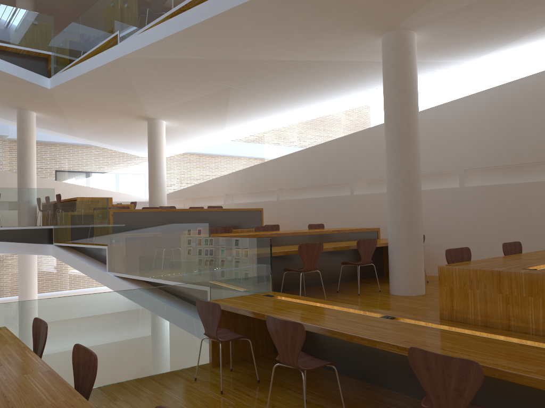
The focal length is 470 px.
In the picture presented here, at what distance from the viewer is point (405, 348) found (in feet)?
8.77

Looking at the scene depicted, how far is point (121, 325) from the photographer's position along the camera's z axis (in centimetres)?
399

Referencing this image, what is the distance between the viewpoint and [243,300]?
14.1 feet

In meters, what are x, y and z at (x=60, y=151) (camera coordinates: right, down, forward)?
(-6.38, -1.58, 14.21)

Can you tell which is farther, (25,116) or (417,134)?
(25,116)

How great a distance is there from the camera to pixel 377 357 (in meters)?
3.74

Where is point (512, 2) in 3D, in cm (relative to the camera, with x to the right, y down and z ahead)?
(257, -216, 505)

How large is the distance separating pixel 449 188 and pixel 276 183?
4.26 metres

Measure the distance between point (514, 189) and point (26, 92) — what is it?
968 cm

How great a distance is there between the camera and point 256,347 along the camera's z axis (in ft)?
15.2

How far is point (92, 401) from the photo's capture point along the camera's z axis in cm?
356

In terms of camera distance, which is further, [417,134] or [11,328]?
[417,134]

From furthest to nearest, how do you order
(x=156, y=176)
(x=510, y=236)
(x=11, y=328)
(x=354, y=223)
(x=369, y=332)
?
1. (x=156, y=176)
2. (x=354, y=223)
3. (x=510, y=236)
4. (x=11, y=328)
5. (x=369, y=332)

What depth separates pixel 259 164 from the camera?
1110cm

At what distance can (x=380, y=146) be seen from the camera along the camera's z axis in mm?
8342

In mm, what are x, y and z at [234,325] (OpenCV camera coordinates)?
(-357, 1156, 4488)

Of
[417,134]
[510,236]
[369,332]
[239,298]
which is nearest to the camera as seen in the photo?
[369,332]

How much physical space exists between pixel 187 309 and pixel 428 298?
2856mm

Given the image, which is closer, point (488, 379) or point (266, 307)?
point (488, 379)

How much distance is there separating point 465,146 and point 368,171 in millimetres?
1893

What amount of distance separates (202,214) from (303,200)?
2.24m

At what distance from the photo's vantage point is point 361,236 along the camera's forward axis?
7410 mm

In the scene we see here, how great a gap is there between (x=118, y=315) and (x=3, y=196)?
6.49 meters
